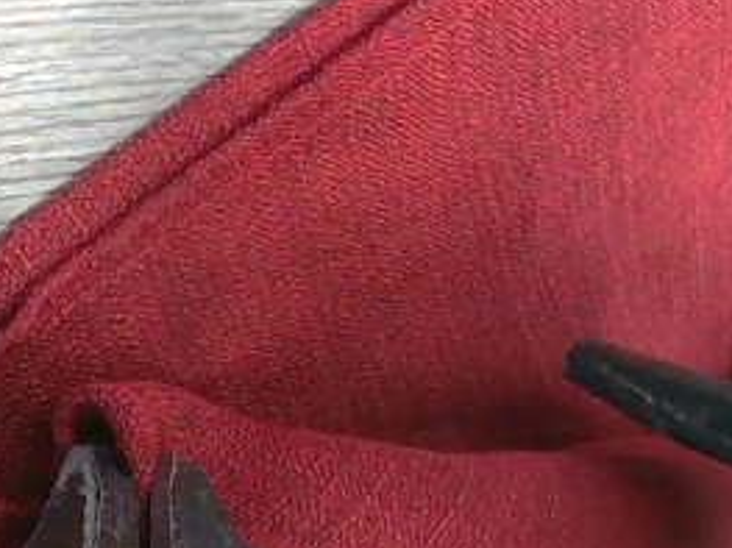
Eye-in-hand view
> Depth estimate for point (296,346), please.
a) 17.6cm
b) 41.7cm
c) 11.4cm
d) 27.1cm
a)
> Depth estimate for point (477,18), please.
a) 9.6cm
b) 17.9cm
b)
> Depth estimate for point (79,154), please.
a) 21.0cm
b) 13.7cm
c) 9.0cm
b)
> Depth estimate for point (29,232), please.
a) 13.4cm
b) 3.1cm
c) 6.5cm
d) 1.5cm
a)
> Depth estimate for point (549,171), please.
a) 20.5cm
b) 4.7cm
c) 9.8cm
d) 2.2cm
a)
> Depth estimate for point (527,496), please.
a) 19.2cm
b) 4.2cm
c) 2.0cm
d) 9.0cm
a)
